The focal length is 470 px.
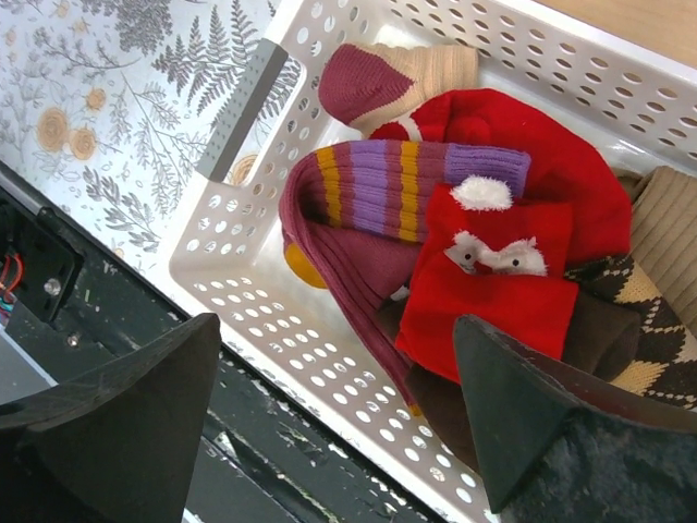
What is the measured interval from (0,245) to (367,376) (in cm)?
34.5

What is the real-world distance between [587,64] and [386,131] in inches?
4.10

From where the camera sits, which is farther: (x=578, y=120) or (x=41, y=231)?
(x=41, y=231)

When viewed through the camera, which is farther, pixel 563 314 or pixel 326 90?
pixel 326 90

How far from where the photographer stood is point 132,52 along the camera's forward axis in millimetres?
381

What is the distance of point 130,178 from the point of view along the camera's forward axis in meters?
0.381

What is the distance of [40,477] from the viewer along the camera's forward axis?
61 millimetres

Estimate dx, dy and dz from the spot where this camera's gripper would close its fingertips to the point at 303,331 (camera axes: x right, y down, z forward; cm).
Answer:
(-2.4, 2.4, 14.5)

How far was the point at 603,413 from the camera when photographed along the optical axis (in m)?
0.072

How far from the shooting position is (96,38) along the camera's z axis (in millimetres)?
395

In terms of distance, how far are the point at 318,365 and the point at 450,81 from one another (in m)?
0.173

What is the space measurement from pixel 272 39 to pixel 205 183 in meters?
0.083

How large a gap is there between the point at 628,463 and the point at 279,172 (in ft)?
0.881

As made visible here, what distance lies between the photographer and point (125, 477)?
0.085 metres

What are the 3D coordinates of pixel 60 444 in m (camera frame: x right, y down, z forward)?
(-0.041, 0.026, 0.065)

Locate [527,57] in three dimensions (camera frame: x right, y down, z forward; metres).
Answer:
(0.090, -0.103, 0.238)

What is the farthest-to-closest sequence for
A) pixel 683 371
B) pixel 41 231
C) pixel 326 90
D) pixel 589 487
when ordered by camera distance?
1. pixel 41 231
2. pixel 326 90
3. pixel 683 371
4. pixel 589 487

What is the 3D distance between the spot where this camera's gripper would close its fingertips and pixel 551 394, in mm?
77

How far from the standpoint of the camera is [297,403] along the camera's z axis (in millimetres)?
331

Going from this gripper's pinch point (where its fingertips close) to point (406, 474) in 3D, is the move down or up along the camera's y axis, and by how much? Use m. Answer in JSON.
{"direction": "down", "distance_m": 0.080}

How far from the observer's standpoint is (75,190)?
0.402 meters

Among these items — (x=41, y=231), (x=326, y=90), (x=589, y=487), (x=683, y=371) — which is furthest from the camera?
(x=41, y=231)

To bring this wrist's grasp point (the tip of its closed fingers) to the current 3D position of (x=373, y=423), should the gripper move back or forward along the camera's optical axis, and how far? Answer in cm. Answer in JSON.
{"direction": "forward", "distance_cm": 8.9}

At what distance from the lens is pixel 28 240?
1.337 feet

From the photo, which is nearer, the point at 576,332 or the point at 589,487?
the point at 589,487

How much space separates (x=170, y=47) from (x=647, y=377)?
388 mm

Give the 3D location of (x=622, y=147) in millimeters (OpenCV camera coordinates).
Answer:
(150, -62, 260)
